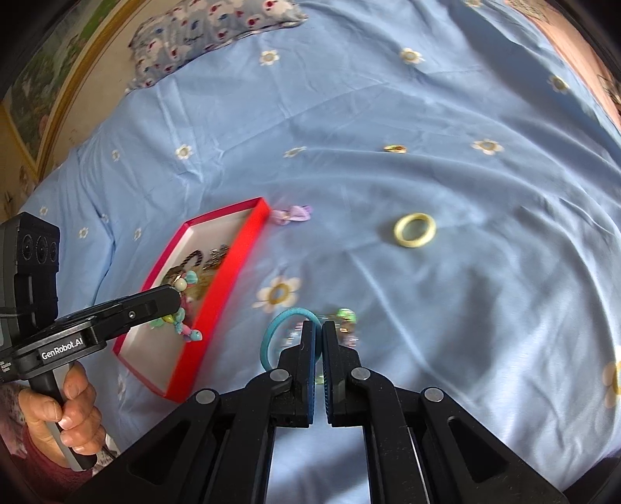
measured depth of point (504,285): 13 cm.
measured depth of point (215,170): 52 cm.
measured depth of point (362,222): 24 cm.
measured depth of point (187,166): 52 cm.
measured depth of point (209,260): 32 cm.
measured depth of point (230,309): 24 cm.
